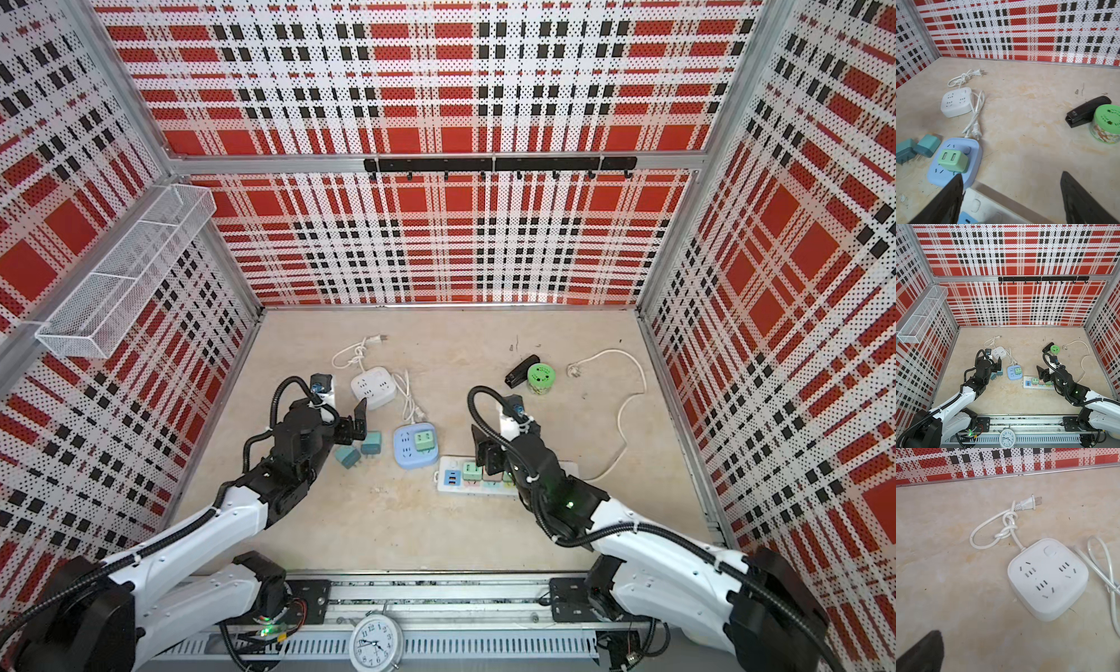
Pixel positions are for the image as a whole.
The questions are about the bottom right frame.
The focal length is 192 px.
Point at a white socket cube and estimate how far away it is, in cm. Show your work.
Pixel: (1047, 578)
Edge pixels: (1022, 602), (1072, 552)
Size in pixels = sqrt((1072 - 1022)^2 + (602 - 552)^2) = 71 px
Physical size: about 10.1 cm
Depth = focal length * physical size / size in pixels = 192 * 10.1 / 71 = 27.3 cm
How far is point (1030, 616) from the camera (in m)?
0.264
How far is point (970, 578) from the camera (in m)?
0.308
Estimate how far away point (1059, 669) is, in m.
0.223
